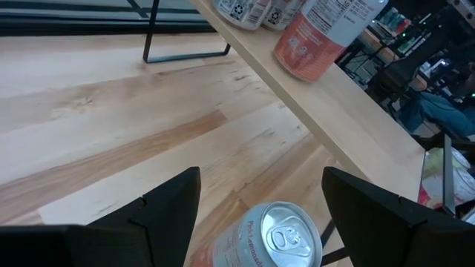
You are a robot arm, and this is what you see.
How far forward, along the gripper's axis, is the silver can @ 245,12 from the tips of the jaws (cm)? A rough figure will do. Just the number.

19

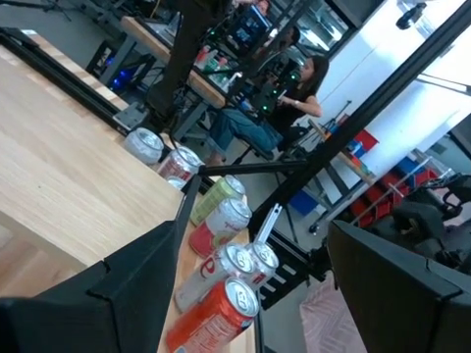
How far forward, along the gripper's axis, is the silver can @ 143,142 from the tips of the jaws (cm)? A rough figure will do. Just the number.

37

